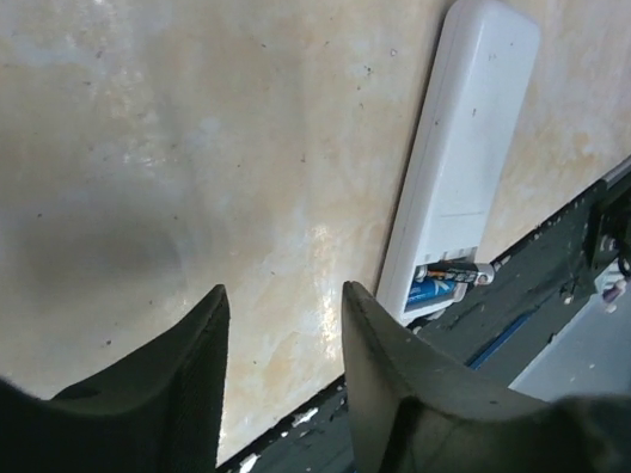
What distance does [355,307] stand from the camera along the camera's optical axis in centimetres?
12.3

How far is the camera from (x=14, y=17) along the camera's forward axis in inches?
3.99

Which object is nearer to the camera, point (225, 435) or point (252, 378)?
point (225, 435)

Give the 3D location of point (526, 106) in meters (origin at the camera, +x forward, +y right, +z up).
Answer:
(0.268, 0.108, 0.066)

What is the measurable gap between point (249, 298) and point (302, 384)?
58 millimetres

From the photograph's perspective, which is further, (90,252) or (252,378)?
(252,378)

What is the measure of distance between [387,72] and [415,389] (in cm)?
13.7

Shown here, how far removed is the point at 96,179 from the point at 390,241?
13.2cm

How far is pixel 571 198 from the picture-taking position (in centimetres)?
36.0

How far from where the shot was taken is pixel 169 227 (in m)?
0.145

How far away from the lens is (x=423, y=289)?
232mm

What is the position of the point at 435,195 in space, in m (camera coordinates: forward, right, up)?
(0.203, 0.046, 0.016)

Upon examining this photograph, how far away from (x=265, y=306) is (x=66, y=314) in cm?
7.1

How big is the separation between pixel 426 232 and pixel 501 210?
0.101 meters

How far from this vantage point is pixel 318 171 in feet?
0.587

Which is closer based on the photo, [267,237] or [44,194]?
[44,194]

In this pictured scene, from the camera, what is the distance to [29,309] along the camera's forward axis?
4.89 inches

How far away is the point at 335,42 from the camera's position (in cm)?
16.4

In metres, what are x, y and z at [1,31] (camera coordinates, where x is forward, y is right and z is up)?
(0.101, -0.064, 0.042)

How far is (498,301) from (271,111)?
0.737ft

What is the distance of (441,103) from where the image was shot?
195 mm

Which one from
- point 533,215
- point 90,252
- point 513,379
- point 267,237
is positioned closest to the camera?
point 90,252

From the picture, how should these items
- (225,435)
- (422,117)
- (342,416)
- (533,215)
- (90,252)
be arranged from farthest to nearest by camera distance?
1. (533,215)
2. (422,117)
3. (90,252)
4. (342,416)
5. (225,435)
